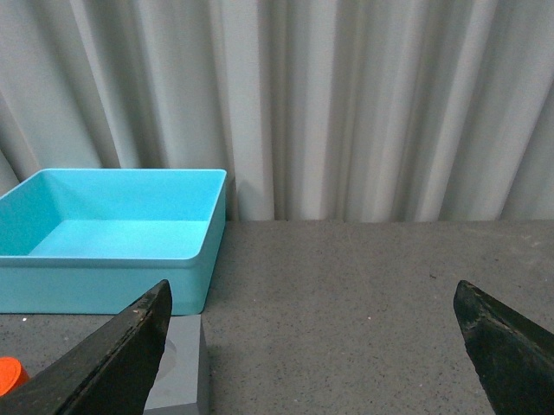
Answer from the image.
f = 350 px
How far apart sideways are the gripper tips and the square-recess gray cube, and in what direction? Use cm.
=> Close to 8.5 cm to the left.
need the TCP aimed at the square-recess gray cube, camera frame up or down?
=> Move down in the image.
Along the approach direction, how far must the gripper still advance to reach the square-recess gray cube? Use cm.
=> 8.4 cm along the approach axis.
